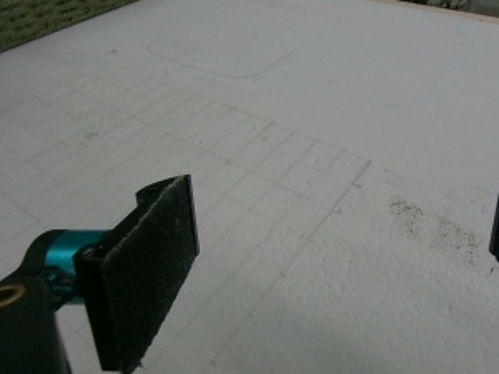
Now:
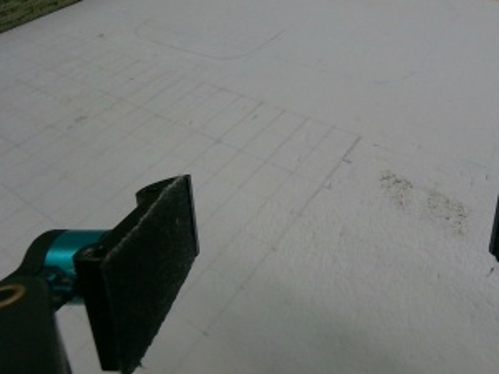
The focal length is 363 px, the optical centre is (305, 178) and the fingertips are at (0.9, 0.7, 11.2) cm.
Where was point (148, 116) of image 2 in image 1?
[158, 134]
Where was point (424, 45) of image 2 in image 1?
[434, 69]
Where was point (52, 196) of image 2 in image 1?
[61, 214]
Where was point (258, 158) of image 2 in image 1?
[268, 180]
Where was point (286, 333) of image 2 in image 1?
[295, 364]
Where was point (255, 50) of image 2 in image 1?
[266, 70]
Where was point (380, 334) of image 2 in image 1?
[390, 368]
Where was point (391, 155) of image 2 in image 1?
[401, 180]
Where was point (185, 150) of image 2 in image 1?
[195, 170]
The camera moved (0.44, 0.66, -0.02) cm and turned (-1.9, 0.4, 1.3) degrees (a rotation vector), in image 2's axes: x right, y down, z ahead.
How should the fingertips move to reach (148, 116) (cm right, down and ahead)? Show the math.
Same point in image 1: (158, 134)
Lens distortion: small
Without the rotation = (158, 134) rotated by (1.9, -0.4, -1.3) degrees = (153, 125)
Shift in y = 125 - 116 = 9 px, too small to triangulate
Estimated depth ≈ 25.6 cm
Right of the camera ≈ -11.2 cm
Down from the camera ≈ -4.5 cm
Offset = (right, down, depth) - fingertips = (-11.2, -4.5, 25.6) - (0.9, 0.7, 11.2) = (-12.1, -5.2, 14.4) cm
Would closing now pinch that exact spot? no
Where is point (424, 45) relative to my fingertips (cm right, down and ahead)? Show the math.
Same point in image 1: (434, 69)
Lens distortion: small
Without the rotation = (434, 69) rotated by (1.9, -0.4, -1.3) degrees = (430, 53)
Shift in y = 53 - 45 = 8 px, too small to triangulate
Estimated depth ≈ 30.7 cm
Right of the camera ≈ 10.2 cm
Down from the camera ≈ -11.4 cm
Offset = (right, down, depth) - fingertips = (10.2, -11.4, 30.7) - (0.9, 0.7, 11.2) = (9.3, -12.1, 19.5) cm
Would closing now pinch that exact spot? no
